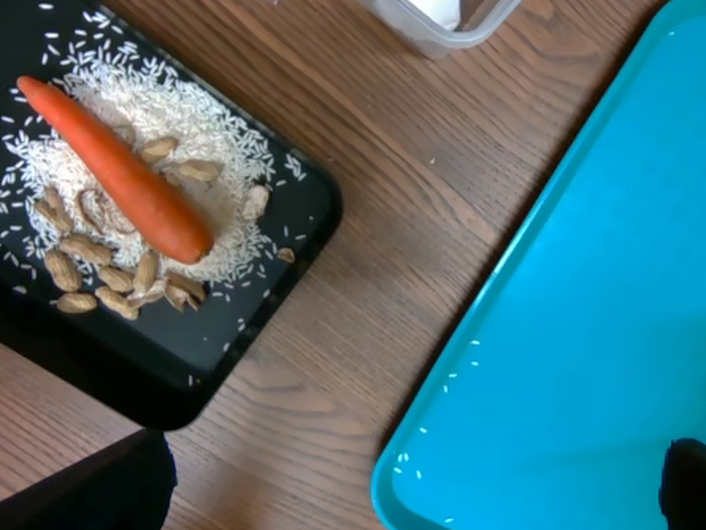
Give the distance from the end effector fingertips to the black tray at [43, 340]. The fingertips are 0.306 meters from the black tray.
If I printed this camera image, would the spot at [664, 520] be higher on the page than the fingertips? No.
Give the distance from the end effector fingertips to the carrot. The fingertips are 0.261 meters from the carrot.
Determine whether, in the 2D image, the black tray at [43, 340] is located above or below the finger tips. The black tray at [43, 340] appears above the finger tips in the 2D image.
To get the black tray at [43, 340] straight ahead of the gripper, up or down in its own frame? Go down.
